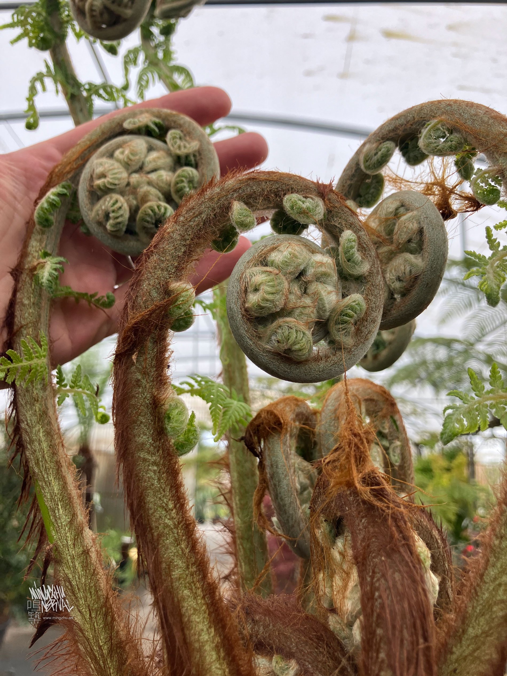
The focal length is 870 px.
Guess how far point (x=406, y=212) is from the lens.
42.2 cm

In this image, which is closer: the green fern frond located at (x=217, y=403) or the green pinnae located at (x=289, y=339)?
the green pinnae

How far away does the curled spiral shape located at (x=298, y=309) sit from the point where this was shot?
38.2 cm

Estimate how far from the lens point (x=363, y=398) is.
46.3 cm

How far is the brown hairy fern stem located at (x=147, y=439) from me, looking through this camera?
39.7 cm

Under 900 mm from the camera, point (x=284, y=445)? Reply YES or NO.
YES

